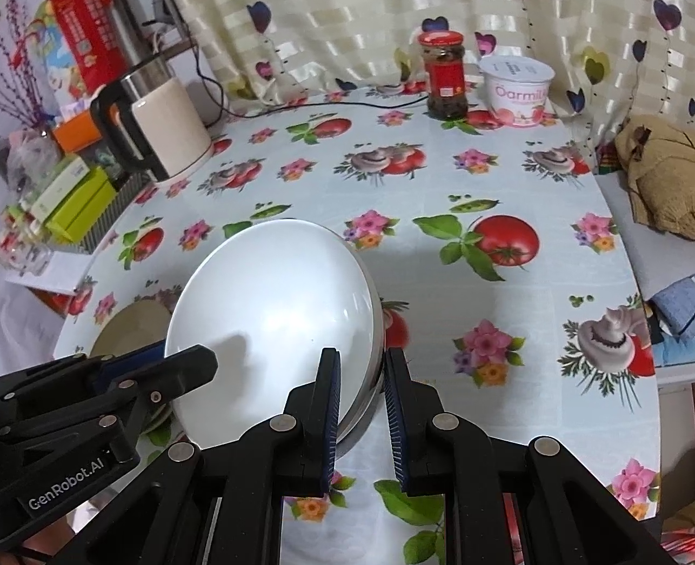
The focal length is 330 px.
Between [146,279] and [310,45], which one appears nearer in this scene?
[146,279]

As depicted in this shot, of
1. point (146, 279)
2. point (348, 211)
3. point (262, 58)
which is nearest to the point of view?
point (348, 211)

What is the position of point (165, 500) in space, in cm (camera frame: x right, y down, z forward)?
(-3.9, 4.6, 5.1)

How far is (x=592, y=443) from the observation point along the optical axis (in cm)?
17.2

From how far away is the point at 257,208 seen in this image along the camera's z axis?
0.417m

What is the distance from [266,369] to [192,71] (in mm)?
717

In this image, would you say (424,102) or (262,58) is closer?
(424,102)

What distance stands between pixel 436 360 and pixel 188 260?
0.323 m

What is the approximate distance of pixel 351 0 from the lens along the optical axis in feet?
1.353

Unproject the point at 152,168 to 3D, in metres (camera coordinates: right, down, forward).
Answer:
(-0.355, -0.202, 0.503)

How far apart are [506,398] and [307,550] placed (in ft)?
0.605

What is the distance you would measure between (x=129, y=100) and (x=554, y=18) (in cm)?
68.7

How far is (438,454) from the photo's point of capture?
72 mm

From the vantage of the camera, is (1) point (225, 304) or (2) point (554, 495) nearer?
(2) point (554, 495)

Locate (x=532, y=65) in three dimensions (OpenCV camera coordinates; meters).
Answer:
(0.272, -0.320, 0.357)

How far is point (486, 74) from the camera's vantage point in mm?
367

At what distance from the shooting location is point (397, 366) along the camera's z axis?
0.108 metres

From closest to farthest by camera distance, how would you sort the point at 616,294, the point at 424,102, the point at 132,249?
the point at 616,294 < the point at 132,249 < the point at 424,102

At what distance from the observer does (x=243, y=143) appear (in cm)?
55.9

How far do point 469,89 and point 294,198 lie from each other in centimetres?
38.4

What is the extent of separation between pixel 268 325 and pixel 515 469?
5.66 inches

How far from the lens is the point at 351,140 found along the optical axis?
0.464 m

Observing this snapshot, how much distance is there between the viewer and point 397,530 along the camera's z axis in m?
0.180
